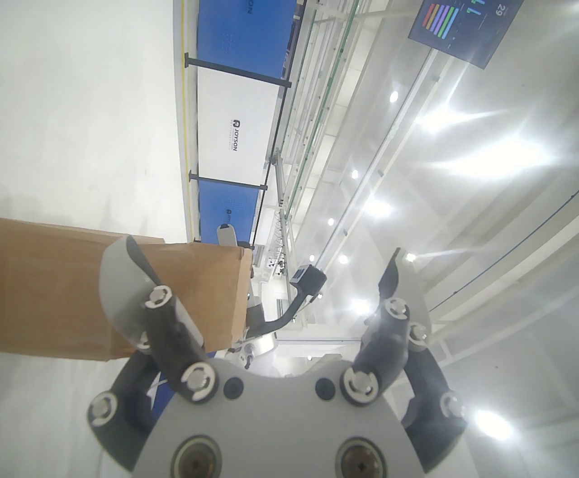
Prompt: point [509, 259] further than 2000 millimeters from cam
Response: Yes.

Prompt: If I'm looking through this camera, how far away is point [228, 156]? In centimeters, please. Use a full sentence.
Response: Point [228, 156] has a depth from the camera of 314.4 centimeters.

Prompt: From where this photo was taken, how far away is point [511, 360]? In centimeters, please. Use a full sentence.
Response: Point [511, 360] lies at roughly 352.1 centimeters from the camera.

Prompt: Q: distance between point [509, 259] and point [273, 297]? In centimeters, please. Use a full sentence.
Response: The actual distance between point [509, 259] and point [273, 297] is close to 637.6 centimeters.

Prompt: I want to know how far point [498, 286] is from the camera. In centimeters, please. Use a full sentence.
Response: Looking through the camera, point [498, 286] is about 366.8 centimeters away.

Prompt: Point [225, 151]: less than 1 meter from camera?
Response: No.

